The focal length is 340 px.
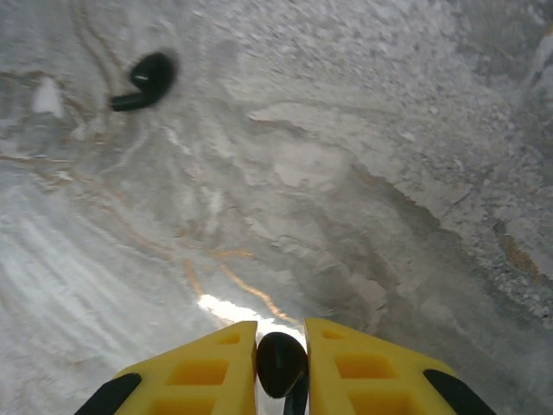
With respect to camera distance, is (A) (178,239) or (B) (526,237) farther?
(A) (178,239)

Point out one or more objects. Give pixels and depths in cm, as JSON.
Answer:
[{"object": "counter", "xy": [363, 173], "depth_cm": 10.1}]

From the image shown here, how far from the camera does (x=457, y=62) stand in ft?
0.29

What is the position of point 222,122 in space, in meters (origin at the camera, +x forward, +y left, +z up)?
(0.120, 0.020, 0.030)

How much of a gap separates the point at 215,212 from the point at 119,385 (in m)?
0.07

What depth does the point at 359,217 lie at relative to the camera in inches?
4.03

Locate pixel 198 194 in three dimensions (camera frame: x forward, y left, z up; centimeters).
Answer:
(12.6, 3.0, 0.5)

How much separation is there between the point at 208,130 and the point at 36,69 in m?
0.10

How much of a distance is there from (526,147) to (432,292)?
0.04 metres

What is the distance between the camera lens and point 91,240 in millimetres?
152

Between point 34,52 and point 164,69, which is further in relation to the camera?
point 34,52

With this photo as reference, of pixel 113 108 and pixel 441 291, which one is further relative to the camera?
pixel 113 108

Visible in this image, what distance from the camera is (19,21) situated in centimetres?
16.3

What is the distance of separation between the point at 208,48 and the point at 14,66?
0.384 ft

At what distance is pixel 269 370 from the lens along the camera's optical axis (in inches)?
3.35

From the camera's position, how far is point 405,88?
95 millimetres

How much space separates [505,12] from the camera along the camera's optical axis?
0.277 ft

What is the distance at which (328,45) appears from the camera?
103 mm
